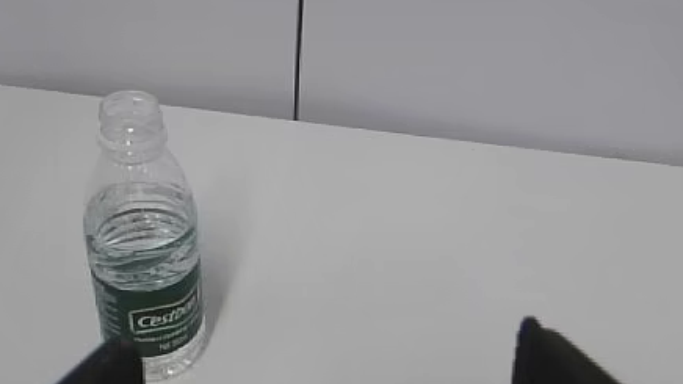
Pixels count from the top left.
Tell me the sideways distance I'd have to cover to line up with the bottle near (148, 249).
91 mm left.
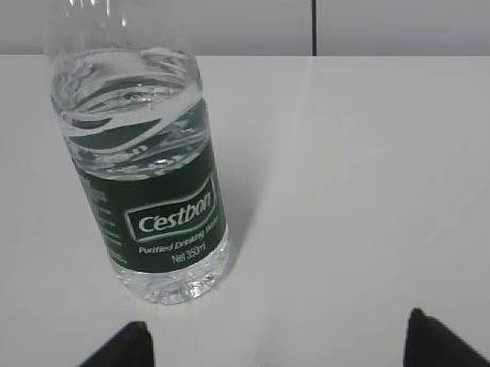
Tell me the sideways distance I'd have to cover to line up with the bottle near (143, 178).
52 mm left.
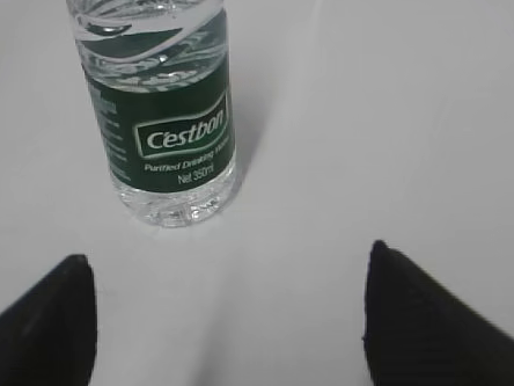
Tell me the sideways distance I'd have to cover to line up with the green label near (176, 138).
19 mm left.
